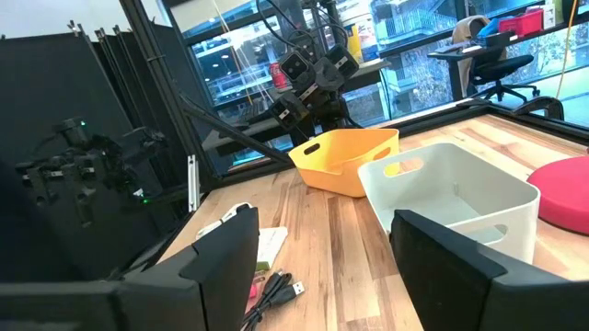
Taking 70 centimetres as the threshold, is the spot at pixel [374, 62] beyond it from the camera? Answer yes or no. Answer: yes
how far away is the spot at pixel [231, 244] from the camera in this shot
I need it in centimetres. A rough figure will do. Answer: Close to 8 centimetres.
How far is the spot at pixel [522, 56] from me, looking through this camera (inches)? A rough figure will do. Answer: Around 113 inches.
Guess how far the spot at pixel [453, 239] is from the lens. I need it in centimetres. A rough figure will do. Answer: Roughly 8 centimetres.
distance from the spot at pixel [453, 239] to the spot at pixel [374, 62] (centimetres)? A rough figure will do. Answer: Close to 108 centimetres.
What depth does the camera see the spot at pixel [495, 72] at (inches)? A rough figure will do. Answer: I'd estimate 114 inches.
